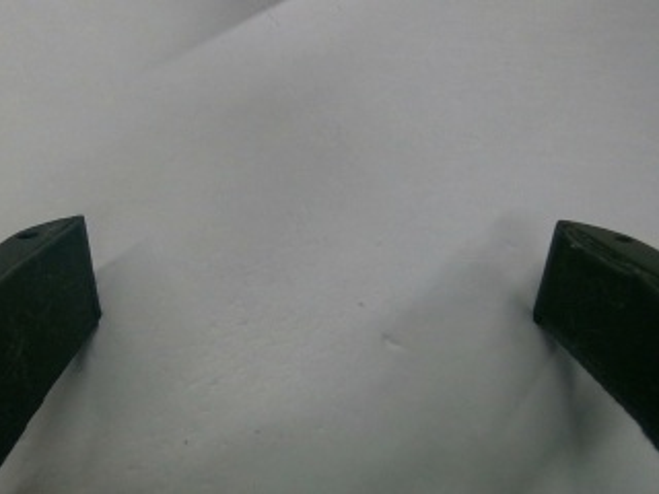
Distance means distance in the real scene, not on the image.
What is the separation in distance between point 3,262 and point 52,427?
4.1 cm

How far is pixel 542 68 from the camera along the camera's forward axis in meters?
0.130

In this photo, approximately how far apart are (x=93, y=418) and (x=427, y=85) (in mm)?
114

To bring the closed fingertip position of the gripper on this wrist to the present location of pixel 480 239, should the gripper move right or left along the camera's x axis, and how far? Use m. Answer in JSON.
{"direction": "right", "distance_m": 0.035}

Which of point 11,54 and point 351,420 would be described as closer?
point 351,420

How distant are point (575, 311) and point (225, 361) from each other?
6.5 centimetres

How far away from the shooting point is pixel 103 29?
120 millimetres

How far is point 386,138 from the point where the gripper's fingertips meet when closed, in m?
0.033

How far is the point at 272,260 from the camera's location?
3.96 inches

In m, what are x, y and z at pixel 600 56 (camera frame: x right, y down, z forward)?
(0.077, -0.054, 0.134)

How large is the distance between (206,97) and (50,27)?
0.052 m

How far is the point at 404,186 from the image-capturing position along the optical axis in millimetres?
111

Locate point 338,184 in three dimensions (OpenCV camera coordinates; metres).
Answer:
(0.002, -0.015, 0.110)

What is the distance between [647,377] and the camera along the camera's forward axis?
65 millimetres

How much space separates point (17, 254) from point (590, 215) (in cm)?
12.1

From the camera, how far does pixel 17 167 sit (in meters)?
0.103

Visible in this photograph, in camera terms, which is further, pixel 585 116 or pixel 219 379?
pixel 585 116

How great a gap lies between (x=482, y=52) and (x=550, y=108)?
0.080 ft

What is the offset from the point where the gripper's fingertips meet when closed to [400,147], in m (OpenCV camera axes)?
(0.018, -0.027, 0.003)

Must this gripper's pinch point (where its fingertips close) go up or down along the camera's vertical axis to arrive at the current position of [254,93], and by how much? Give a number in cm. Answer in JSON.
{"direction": "up", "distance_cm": 4.3}

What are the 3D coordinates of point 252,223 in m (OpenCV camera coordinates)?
(-0.018, -0.006, 0.103)

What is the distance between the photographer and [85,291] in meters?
0.078

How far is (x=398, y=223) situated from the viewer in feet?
0.352

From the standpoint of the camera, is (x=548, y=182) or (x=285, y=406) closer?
(x=285, y=406)

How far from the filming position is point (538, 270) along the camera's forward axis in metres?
0.106
